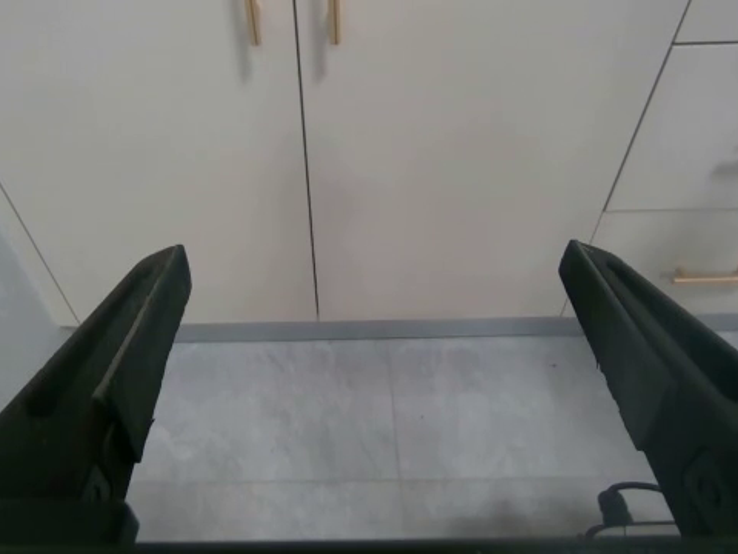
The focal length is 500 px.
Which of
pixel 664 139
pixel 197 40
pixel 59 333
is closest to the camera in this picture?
pixel 197 40

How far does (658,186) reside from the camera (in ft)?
2.328

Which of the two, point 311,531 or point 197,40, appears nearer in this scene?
point 197,40

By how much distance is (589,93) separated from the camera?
23.74 inches

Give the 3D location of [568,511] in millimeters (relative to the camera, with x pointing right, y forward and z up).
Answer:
(301, 760, -355)

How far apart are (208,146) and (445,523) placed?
630 millimetres

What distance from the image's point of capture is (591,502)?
772mm

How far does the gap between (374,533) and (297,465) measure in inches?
6.29

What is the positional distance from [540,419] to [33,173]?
85.6 cm

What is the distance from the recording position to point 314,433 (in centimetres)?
84.2

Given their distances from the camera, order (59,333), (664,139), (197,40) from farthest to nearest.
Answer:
(59,333)
(664,139)
(197,40)

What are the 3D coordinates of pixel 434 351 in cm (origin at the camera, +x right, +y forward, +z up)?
(12.4, 96.3, -14.2)

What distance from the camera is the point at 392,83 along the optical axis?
576mm

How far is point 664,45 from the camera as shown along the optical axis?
1.870 feet

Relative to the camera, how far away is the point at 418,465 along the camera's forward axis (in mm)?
806

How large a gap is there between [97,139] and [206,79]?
0.164 m

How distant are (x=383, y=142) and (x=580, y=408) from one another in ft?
1.921

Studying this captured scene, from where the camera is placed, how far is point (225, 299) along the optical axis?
808mm

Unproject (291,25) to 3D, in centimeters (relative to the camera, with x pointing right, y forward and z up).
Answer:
(-8.2, 52.2, 26.6)

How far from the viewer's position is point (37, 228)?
2.213ft

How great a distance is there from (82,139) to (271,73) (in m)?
0.252

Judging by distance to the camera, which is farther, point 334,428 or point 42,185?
point 334,428

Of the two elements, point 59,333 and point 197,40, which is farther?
point 59,333
